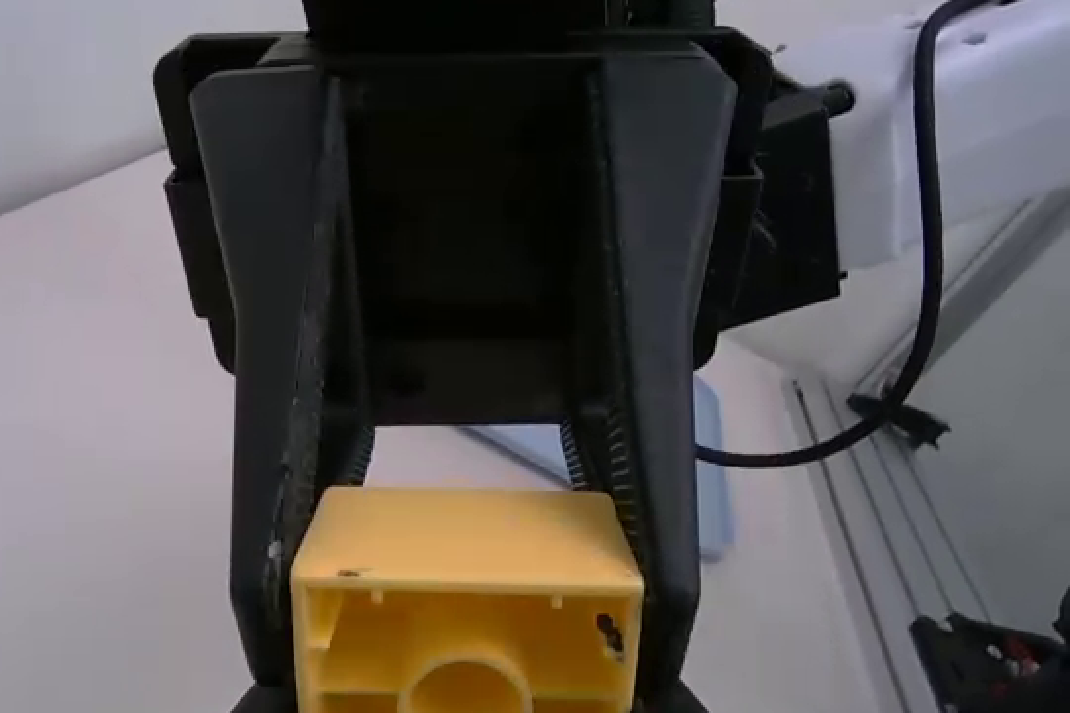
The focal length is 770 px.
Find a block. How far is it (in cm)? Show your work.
Pixel: (466, 619)
Edges: (297, 673), (633, 673)
Apparent span = 633 − 297 = 336 px
True span ≈ 3.0 cm
Depth = focal length × true span / apparent span = 770 × 3.0 / 336 = 6.9 cm
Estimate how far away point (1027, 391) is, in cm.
80.3
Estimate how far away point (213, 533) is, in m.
0.38
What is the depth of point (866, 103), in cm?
19.9
